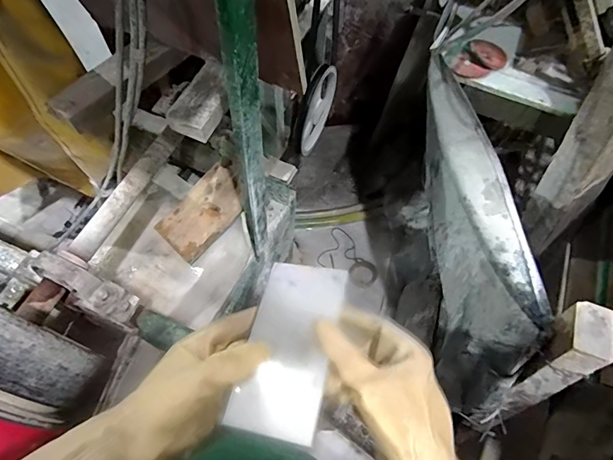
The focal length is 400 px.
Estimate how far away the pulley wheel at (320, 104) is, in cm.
92.7
